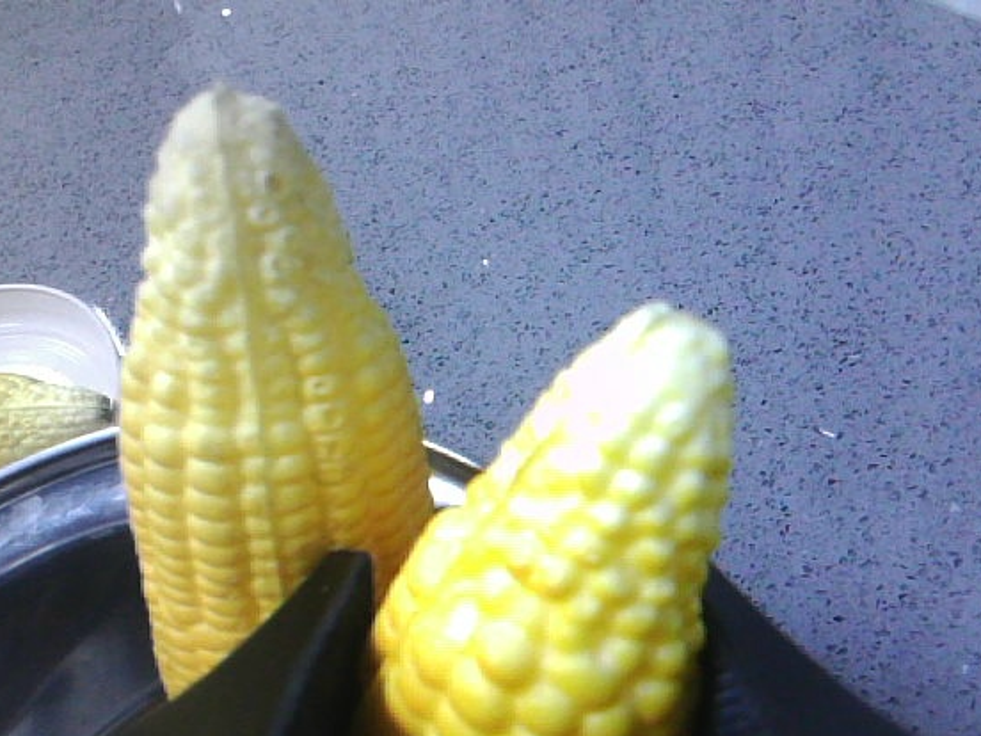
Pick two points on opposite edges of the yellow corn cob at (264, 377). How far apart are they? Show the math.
Actual span ≈ 3.4 cm
Edges: (122, 404), (401, 352)
Apparent span = √((401 − 122)² + (404 − 352)²) = 284 px
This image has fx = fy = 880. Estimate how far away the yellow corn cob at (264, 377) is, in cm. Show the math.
Distance from the camera = focal length × actual span ÷ apparent span = 880 × 3.4 ÷ 284 = 10.5 cm
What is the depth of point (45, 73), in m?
0.572
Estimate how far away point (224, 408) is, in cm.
10.1
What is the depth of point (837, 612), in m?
0.271
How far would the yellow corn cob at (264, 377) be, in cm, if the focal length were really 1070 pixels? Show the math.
Distance from the camera = focal length × actual span ÷ apparent span = 1070 × 3.4 ÷ 284 = 12.8 cm
